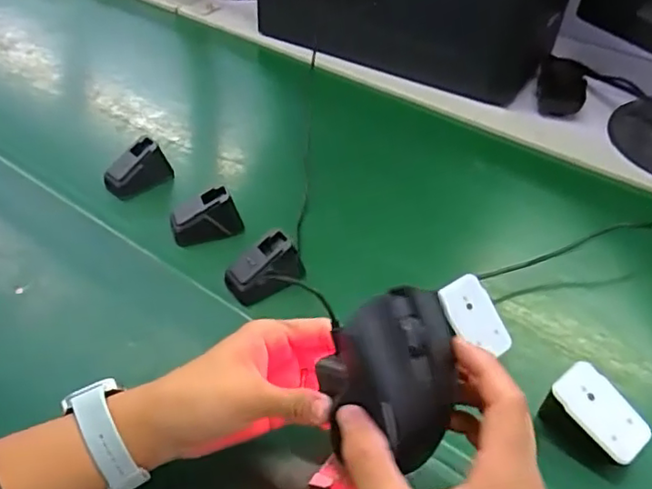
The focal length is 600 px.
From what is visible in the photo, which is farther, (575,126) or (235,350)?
(575,126)

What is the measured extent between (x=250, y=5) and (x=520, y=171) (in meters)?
0.537

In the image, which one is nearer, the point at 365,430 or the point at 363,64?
the point at 365,430

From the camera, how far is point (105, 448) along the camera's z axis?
0.363 metres

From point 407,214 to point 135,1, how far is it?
62.9 cm

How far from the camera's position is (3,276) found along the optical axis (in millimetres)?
536

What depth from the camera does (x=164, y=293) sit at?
1.832 feet

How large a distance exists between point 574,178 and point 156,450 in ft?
1.636

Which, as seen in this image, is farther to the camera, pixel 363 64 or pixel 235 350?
pixel 363 64

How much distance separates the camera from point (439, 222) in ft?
2.302

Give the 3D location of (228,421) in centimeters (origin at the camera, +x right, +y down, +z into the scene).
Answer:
(-6.0, 10.9, 35.7)

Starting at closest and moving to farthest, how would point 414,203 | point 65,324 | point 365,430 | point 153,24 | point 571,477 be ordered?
point 365,430 → point 571,477 → point 65,324 → point 414,203 → point 153,24

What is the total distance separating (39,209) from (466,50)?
0.541 metres

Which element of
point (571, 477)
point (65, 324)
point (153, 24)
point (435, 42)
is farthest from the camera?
point (153, 24)

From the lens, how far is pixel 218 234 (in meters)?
0.587

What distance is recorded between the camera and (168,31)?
37.37 inches

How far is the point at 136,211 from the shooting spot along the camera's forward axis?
63.5 centimetres

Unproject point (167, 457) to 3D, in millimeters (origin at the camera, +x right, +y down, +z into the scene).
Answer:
(-104, 141, 379)

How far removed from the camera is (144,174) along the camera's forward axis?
0.645 metres

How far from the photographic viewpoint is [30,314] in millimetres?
529

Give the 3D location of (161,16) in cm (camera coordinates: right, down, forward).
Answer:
(-26.3, -35.5, 97.2)

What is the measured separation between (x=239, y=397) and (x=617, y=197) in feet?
1.507

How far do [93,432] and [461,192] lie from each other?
47.2 cm
